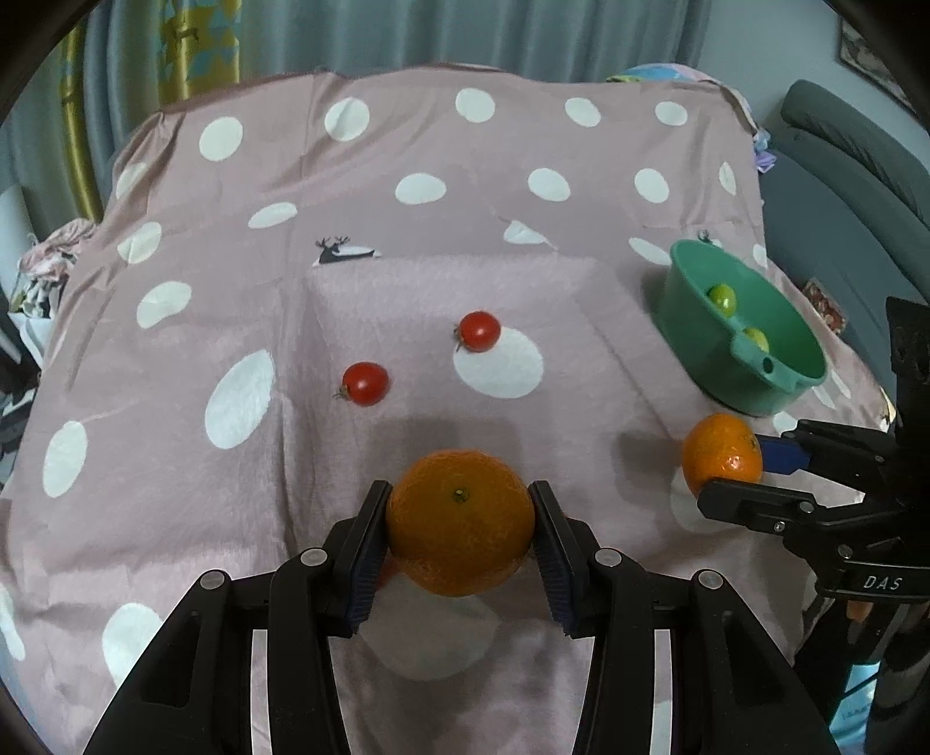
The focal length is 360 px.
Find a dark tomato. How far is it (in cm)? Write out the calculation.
Pixel: (479, 329)
Edges: (462, 319), (496, 343)
Apparent span = sqrt((496 - 462)**2 + (343 - 319)**2) = 42 px
Physical span ~ 3.0 cm
Depth = focal length * physical span / apparent span = 360 * 3.0 / 42 = 25.7 cm
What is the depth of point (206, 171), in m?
0.33
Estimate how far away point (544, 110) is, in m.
0.45
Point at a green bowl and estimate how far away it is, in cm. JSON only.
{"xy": [757, 384], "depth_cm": 21.3}
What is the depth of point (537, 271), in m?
0.31
